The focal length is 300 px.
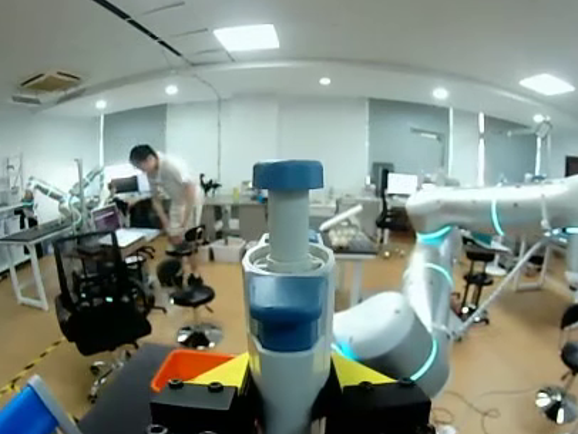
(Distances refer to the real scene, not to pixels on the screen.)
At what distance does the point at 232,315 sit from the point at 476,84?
163.64 inches

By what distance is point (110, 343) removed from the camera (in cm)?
122.3

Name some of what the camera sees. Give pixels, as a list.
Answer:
- pipette [289, 327]

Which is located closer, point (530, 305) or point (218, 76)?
point (530, 305)

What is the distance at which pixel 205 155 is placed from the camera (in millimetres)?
5270

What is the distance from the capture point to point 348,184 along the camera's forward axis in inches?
205.21

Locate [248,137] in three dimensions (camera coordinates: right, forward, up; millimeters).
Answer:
(-699, 5112, 1392)

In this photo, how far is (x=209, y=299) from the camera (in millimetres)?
2012

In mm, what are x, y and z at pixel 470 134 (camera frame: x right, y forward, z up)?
(3524, 5008, 1685)

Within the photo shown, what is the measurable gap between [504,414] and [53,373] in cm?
294.3

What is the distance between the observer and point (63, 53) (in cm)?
214.3

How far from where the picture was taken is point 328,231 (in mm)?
2298

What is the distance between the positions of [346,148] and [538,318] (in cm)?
397.1

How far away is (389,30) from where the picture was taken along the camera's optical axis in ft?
7.933

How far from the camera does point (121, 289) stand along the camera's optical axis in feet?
5.254

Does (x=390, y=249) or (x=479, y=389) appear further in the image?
(x=390, y=249)

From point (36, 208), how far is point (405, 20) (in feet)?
12.573
